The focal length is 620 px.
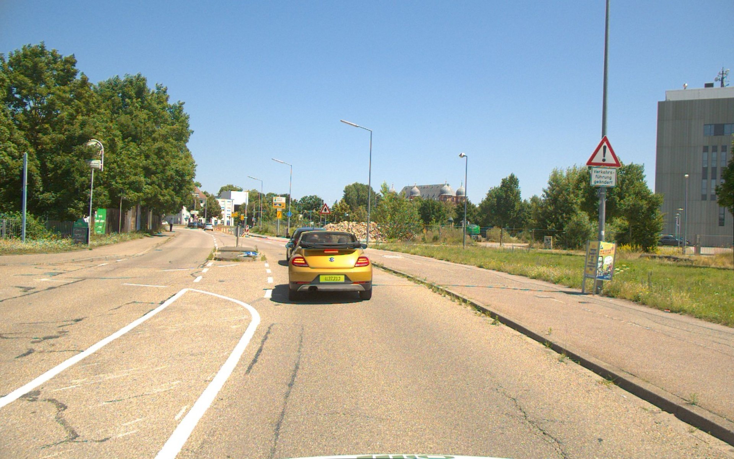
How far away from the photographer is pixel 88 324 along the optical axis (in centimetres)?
962

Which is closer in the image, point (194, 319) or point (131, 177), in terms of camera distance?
point (194, 319)

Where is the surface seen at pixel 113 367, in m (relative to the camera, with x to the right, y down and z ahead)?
(-2.84, 1.48, 6.75)

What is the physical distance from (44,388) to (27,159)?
83.2 feet

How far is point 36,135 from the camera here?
32.3 metres

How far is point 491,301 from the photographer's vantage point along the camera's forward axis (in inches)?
506

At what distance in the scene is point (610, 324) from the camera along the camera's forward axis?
1002 centimetres

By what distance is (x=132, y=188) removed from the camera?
41299 mm

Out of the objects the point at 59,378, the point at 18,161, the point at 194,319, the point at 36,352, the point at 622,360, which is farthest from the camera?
the point at 18,161

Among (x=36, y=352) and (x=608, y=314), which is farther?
(x=608, y=314)

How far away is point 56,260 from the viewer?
23.2 m

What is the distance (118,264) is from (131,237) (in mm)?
21261

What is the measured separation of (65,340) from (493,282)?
1209cm

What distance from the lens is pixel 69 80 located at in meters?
32.4

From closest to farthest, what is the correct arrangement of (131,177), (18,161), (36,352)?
(36,352)
(18,161)
(131,177)

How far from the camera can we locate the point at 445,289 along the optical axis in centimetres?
1515

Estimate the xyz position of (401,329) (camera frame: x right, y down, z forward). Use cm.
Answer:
(44, 154, 962)

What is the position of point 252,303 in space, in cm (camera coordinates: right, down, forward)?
(-247, 152, 1271)

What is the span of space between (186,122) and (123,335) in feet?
174

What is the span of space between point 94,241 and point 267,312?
2529 centimetres

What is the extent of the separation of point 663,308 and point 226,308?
8.68m

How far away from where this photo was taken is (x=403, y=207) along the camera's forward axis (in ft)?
227

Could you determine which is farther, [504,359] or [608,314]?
[608,314]
